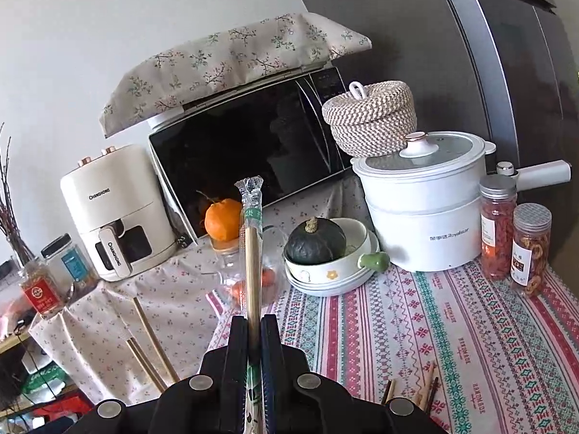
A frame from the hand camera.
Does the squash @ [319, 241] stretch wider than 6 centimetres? yes
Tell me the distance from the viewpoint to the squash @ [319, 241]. The z-distance from the camera to the squash @ [319, 241] is 46.1 centimetres.
